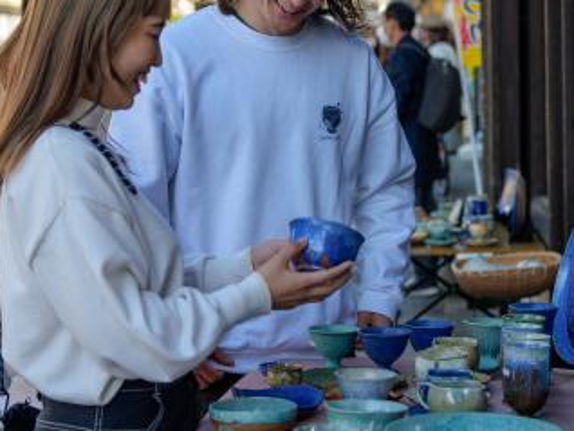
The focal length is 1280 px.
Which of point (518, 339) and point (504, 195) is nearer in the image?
point (518, 339)

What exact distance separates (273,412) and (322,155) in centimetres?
98

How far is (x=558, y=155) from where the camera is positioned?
725 cm

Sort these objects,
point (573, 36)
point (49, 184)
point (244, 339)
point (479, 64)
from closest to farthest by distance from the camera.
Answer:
point (49, 184) < point (244, 339) < point (573, 36) < point (479, 64)

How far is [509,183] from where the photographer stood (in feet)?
26.1

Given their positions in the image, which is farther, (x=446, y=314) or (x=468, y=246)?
(x=446, y=314)

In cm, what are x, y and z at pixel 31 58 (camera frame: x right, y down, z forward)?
(-47, -29, 236)

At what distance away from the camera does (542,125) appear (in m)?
8.98

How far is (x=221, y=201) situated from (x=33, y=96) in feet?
3.10

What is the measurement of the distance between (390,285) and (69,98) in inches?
51.5

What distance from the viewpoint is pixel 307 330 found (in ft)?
10.7

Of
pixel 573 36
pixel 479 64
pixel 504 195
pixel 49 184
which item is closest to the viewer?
pixel 49 184

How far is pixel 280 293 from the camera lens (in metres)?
2.48

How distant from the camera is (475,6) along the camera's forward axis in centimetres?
971

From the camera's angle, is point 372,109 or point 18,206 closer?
point 18,206

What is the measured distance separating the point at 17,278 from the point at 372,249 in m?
1.30

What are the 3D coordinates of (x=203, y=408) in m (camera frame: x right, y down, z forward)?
(-0.21, 0.47, 3.16)

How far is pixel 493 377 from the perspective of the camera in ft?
9.54

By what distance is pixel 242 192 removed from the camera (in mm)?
3187

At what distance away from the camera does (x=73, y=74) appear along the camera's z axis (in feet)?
7.67

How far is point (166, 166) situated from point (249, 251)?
0.48 m

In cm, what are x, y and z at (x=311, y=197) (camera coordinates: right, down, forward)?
(6, -5, 326)

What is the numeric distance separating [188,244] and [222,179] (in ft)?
0.61
